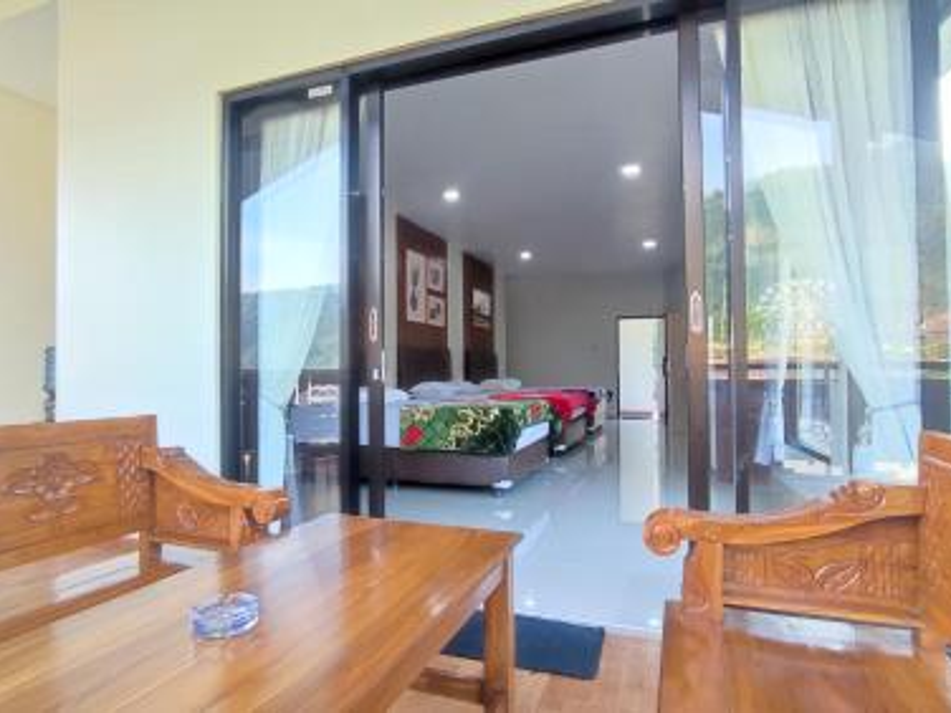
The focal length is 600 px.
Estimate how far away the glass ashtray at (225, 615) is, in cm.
100.5
